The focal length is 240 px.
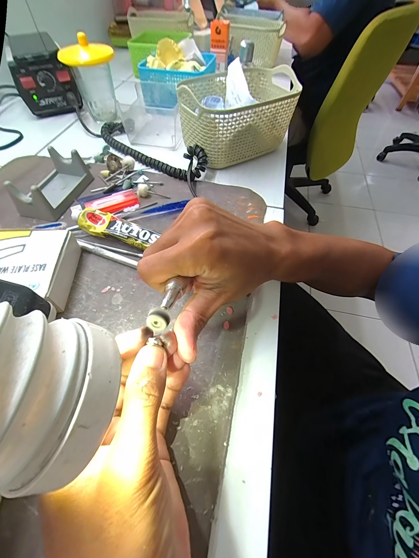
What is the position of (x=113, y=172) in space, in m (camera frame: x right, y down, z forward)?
(-0.140, -0.155, 0.341)

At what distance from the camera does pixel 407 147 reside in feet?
5.495

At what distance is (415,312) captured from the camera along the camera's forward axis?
32.0 cm

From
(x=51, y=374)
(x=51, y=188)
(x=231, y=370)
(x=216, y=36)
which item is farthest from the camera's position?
(x=216, y=36)

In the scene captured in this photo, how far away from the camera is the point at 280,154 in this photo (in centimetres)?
38.8

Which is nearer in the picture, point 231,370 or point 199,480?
point 199,480

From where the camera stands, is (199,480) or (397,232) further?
(397,232)

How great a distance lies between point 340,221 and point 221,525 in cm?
160.7

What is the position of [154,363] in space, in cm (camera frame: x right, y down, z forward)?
(-3.1, 4.7, 13.2)

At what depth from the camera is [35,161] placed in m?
0.359

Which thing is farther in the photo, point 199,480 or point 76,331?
point 199,480

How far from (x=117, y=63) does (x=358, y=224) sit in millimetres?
1445

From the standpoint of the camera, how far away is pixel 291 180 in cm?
146.6

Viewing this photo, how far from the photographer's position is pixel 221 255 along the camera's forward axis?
6.11 inches

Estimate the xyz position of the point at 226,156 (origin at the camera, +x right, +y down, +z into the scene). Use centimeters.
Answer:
(2.4, -17.7, 34.4)

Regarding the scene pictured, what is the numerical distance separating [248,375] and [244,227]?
12.0cm

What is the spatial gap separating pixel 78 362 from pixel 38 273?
162 mm

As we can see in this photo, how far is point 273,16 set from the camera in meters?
0.617

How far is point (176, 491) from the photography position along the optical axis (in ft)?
0.451

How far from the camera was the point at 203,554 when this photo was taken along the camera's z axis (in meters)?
0.134

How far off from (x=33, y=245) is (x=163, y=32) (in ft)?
2.316

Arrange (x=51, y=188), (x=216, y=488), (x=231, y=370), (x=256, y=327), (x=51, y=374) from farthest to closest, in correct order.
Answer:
(x=51, y=188) → (x=256, y=327) → (x=231, y=370) → (x=216, y=488) → (x=51, y=374)

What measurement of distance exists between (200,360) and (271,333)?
0.227 ft
